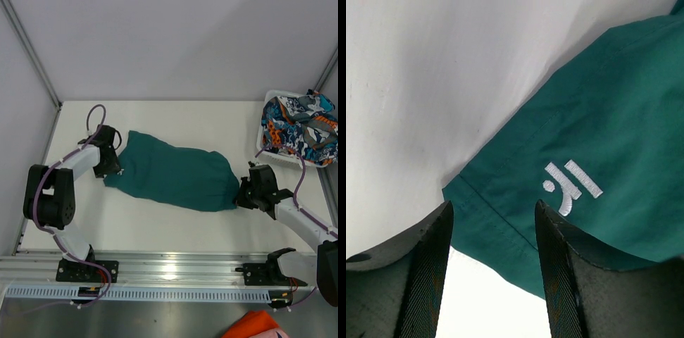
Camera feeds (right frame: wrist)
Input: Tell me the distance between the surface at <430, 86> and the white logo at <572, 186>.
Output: ~0.103 m
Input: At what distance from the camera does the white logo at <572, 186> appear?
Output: ~0.174 m
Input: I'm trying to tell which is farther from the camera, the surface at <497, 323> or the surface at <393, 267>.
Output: the surface at <497, 323>
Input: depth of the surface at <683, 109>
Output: ~0.161 m
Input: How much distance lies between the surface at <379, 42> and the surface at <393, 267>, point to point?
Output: ~0.127 m
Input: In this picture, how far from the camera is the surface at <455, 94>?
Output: ~0.152 m
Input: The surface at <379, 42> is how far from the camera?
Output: ~0.140 m
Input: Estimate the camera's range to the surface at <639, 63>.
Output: ~0.144 m
